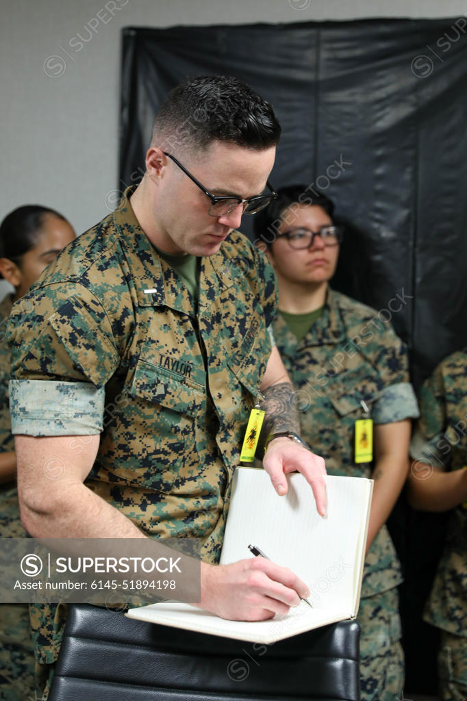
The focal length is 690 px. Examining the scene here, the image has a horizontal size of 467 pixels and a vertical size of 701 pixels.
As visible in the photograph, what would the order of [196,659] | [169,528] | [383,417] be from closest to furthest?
[196,659] → [169,528] → [383,417]

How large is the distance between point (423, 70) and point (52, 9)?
1.42 m

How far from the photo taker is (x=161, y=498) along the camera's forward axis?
4.17 feet

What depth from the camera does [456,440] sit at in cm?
231

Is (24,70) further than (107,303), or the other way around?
(24,70)

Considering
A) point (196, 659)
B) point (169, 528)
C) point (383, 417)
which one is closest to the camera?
point (196, 659)

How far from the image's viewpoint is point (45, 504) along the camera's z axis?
108 cm

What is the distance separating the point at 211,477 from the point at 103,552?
28cm

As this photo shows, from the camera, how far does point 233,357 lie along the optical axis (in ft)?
4.57

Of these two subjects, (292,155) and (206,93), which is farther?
(292,155)

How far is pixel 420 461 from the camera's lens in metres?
2.40

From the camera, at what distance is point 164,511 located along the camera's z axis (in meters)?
1.25

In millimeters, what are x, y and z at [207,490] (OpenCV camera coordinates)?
(-48, 264, 1305)

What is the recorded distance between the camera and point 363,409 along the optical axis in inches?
91.5

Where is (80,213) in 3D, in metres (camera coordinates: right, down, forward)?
(-0.60, -0.54, 2.71)

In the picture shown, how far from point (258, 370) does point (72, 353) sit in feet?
1.63

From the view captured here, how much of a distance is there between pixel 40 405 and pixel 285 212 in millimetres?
1532

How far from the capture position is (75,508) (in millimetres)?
1081

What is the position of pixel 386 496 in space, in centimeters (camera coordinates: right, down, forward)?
(50, 48, 229)

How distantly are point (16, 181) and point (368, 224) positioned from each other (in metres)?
1.37

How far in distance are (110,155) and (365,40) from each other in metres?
1.05

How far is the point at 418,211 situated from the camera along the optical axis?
2.60 meters
